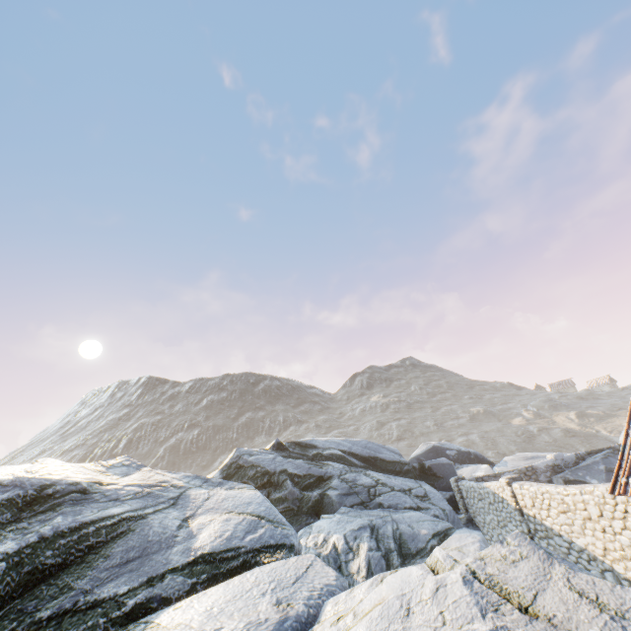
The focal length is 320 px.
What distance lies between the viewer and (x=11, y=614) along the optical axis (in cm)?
538

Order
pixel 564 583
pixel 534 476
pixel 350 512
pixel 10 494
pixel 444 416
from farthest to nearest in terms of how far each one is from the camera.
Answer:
pixel 444 416
pixel 534 476
pixel 350 512
pixel 10 494
pixel 564 583

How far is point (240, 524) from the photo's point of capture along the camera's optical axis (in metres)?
8.59

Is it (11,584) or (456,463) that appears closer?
(11,584)

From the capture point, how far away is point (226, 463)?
17719mm

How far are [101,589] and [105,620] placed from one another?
682 millimetres

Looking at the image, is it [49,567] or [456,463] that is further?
[456,463]

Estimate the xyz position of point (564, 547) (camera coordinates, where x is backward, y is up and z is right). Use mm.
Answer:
(-10359, -7624, 8174)

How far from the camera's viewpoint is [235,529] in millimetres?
8250

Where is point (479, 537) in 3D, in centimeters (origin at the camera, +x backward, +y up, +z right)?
(-927, -653, 482)

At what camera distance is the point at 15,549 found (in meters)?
6.07

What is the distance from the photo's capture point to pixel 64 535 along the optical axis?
686 cm

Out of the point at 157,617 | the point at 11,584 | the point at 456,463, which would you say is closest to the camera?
the point at 157,617

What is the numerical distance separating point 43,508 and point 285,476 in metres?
10.5

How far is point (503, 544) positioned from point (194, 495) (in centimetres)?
958

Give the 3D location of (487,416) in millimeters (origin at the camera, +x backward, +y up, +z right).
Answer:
(-71188, -22802, 38819)

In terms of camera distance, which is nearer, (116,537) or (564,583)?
(564,583)

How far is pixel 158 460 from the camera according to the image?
239ft

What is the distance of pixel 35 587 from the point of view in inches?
235

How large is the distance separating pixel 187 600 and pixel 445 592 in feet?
15.3

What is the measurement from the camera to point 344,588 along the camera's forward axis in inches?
217

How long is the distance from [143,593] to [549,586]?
6.73 m

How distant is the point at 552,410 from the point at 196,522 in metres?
80.5
